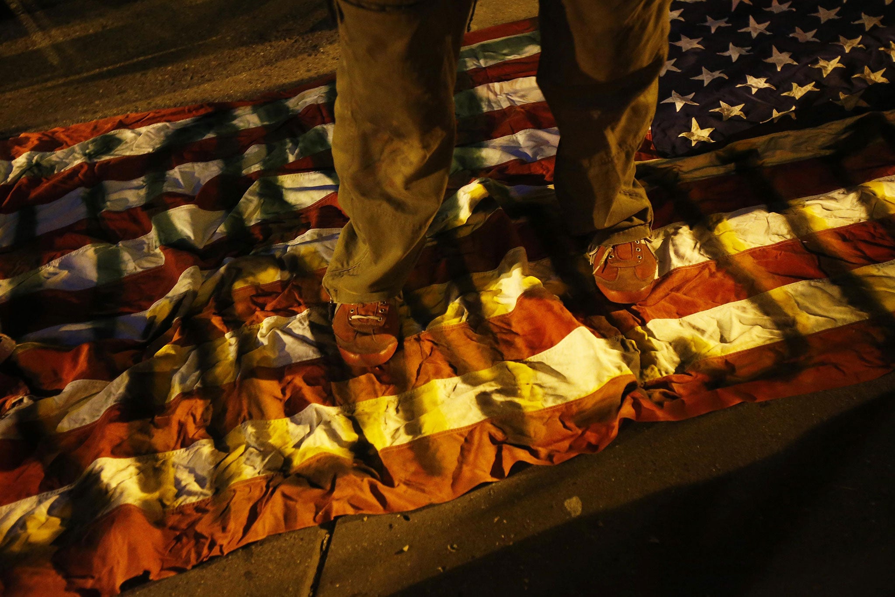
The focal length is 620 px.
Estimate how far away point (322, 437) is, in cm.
90.5
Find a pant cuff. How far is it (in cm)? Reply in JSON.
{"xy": [357, 295], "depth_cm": 93.3}
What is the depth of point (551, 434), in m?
0.892
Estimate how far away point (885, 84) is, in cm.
122.4
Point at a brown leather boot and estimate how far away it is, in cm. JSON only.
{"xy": [625, 270], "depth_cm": 99.6}
